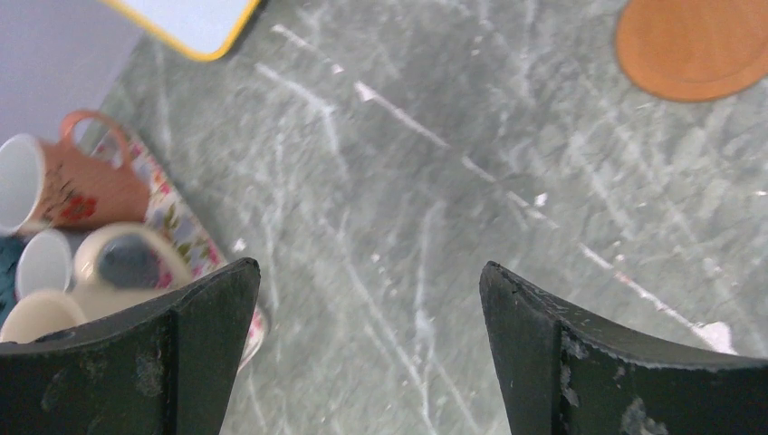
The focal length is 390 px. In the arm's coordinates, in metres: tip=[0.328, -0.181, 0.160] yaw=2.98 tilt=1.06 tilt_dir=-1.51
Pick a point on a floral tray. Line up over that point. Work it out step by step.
Floral tray: pixel (171, 219)
Spot straight below the gripper: (450, 270)
Gap right in the picture ≈ -0.279 m
Gap up in the picture ≈ 0.047 m
Picture right, in the arm's axes = (cos(yaw), sin(yaw)) = (cos(2.98), sin(2.98)) = (-0.987, 0.161)
Picture up, in the arm's axes = (-sin(yaw), cos(yaw)) = (-0.161, -0.987)
Move = gap right × picture right + gap up × picture up = -0.279 × (-0.987, 0.161) + 0.047 × (-0.161, -0.987) = (0.268, -0.091) m
Goal = tip + move = (0.328, -0.181) + (0.268, -0.091) = (0.596, -0.272) m
Length of the move = √(0.268² + (-0.091)²) = 0.283 m
Already lined up (within 0.02 m)? 0.283 ≥ 0.02, so no
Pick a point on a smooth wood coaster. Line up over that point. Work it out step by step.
Smooth wood coaster: pixel (692, 43)
Spot straight below the gripper: (450, 270)
Gap right in the picture ≈ 0.155 m
Gap up in the picture ≈ 0.140 m
Picture right, in the arm's axes = (cos(yaw), sin(yaw)) = (cos(2.98), sin(2.98)) = (-0.987, 0.161)
Picture up, in the arm's axes = (-sin(yaw), cos(yaw)) = (-0.161, -0.987)
Move = gap right × picture right + gap up × picture up = 0.155 × (-0.987, 0.161) + 0.140 × (-0.161, -0.987) = (-0.176, -0.113) m
Goal = tip + move = (0.328, -0.181) + (-0.176, -0.113) = (0.152, -0.294) m
Length of the move = √((-0.176)² + (-0.113)²) = 0.209 m
Already lined up (within 0.02 m)? 0.209 ≥ 0.02, so no
